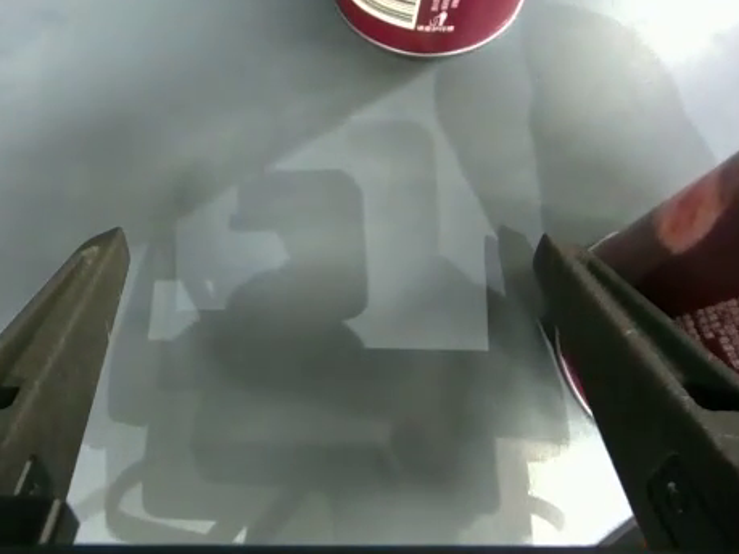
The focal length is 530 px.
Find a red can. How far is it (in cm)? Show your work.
Location: (427, 15)
Opposite edges: (343, 15), (516, 15)
Size in pixels = 516 − 343 = 173 px
True size ≈ 5.5 cm
Depth = focal length × true size / size in pixels = 530 × 5.5 / 173 = 16.8 cm
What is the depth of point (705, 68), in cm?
16.9
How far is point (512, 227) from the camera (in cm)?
15.8
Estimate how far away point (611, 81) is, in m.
0.170
